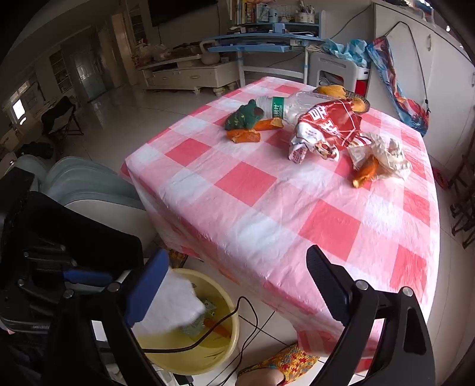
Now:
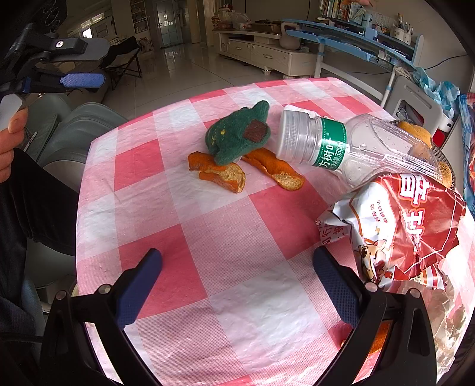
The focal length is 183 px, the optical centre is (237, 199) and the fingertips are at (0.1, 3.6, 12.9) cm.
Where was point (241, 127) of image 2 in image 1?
[250, 111]
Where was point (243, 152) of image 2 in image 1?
[257, 121]
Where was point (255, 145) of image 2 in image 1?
[260, 117]
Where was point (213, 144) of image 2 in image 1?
[238, 124]
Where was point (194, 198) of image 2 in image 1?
[240, 150]
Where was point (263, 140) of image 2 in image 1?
[262, 113]
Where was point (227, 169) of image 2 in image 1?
[251, 132]
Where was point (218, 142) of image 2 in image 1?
[242, 121]
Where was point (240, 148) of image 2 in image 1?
[255, 119]
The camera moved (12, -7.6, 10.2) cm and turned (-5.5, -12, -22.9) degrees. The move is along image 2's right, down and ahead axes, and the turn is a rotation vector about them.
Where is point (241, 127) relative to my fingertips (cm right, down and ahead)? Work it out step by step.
In image 1: (250, 111)
Lens distortion: too large to triangulate
Estimated depth ≈ 12.3 cm
Right of the camera ≈ 0.3 cm
Down from the camera ≈ -5.1 cm
From the fingertips = (right, down, depth) − fingertips = (0.3, -5.1, 12.3) − (0.1, 3.6, 12.9) = (0.2, -8.7, -0.6) cm
Between the fingers? no
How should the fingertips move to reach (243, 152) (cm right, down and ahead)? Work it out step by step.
In image 1: (257, 121)
Lens distortion: small
Corrected for the turn = (257, 121) rotated by (5.5, 12, 22.9) degrees = (335, 118)
Shift in x = 335 − 243 = 92 px
Pixels from centre = 335 − 237 = 98 px
Depth = (focal length × move right − pixels from centre × move ahead) / shift = (183 × 12 − 98 × 10.2) / 92 = (2196 − 999.6) / 92 = 1196.4 / 92 = 13.0 cm
Right of the camera = (x − centre x) × depth / focal length = (243 − 237) × 13.0 / 183 = 0.4 cm
Down from the camera = (y − centre y) × depth / focal length = (152 − 199) × 13.0 / 183 = -3.3 cm
From the fingertips = (right, down, depth) − fingertips = (0.4, -3.3, 13.0) − (0.1, 3.6, 12.9) = (0.3, -6.9, 0.1) cm
Between the fingers? no
